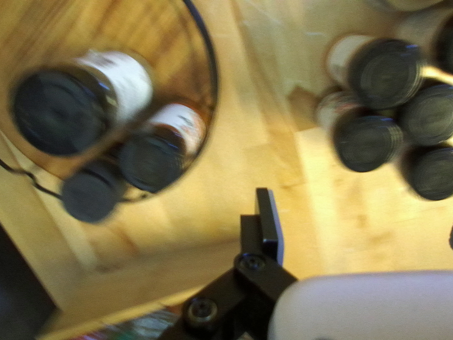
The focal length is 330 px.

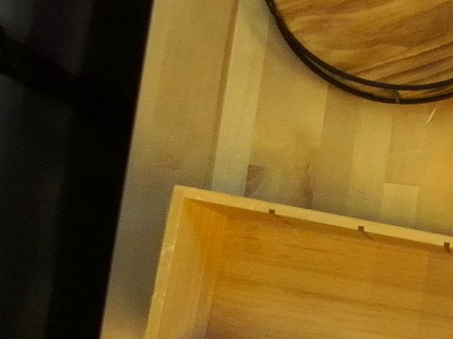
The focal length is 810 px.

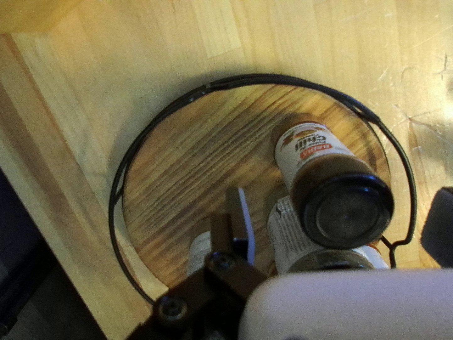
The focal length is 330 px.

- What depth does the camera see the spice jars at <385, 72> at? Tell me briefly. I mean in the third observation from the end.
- I'd say 8.4 in.
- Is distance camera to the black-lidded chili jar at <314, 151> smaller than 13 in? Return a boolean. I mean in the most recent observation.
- True
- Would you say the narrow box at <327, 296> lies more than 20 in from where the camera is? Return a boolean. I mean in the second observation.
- True
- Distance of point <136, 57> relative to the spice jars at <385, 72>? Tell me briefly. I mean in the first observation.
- I get 7.8 in.
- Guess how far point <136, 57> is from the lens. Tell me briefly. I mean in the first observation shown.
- Roughly 11.3 in.
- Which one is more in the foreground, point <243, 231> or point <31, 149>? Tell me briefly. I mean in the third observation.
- Point <243, 231> is the nearer one.
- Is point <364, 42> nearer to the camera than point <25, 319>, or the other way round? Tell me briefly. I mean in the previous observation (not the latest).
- Point <364, 42> is closest.
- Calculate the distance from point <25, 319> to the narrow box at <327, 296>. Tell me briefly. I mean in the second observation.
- ~14.0 in
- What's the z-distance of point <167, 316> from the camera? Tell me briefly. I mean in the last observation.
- Estimated at 3.6 in.
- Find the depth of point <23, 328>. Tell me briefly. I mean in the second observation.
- Roughly 33.4 in.
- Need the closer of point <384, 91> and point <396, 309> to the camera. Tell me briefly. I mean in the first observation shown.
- It's point <396, 309>.
